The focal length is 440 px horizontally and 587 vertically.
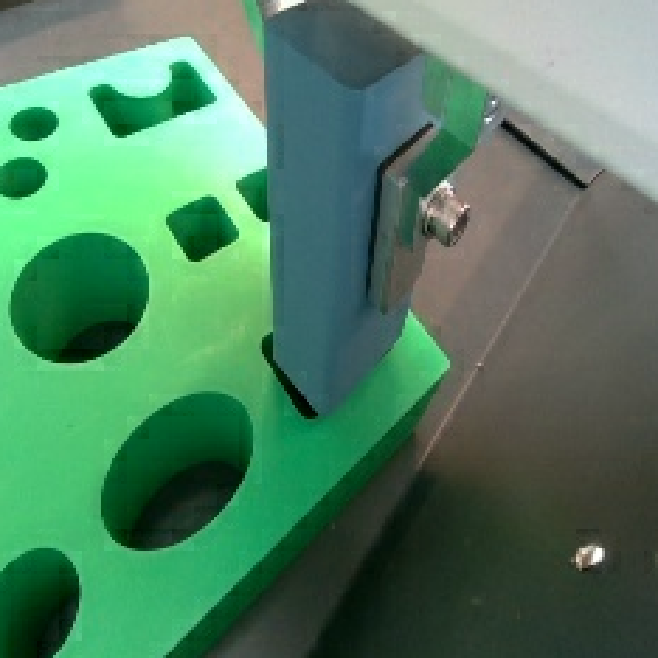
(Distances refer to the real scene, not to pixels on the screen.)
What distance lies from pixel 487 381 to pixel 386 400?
0.280ft

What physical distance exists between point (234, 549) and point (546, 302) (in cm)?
20.1

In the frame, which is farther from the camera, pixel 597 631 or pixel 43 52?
pixel 43 52

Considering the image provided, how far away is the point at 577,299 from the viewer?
219 mm

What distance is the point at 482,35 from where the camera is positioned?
0.212 ft

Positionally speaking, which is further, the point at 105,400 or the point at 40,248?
the point at 40,248

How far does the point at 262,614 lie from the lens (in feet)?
0.598

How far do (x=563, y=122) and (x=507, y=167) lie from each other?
33.5 centimetres

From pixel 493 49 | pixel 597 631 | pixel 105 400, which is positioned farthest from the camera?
pixel 105 400

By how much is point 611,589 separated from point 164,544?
0.165m

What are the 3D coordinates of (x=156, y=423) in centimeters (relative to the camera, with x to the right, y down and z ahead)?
(-6.6, 2.7, 16.7)

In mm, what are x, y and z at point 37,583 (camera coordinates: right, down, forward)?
(-100, 66, 148)

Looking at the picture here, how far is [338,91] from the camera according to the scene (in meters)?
0.096

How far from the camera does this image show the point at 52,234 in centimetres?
19.0

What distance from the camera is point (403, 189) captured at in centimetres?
11.1

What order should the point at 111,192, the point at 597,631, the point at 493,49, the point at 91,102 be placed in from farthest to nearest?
1. the point at 91,102
2. the point at 111,192
3. the point at 597,631
4. the point at 493,49

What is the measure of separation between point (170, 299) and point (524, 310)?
209 millimetres

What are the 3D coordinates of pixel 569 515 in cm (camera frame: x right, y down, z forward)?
(6.5, 3.8, 11.9)

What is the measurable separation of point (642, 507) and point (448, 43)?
9.0cm

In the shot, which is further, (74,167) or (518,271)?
(518,271)

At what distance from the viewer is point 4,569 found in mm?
132

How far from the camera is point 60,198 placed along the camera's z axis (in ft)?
0.658

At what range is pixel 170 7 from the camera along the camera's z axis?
0.387 meters
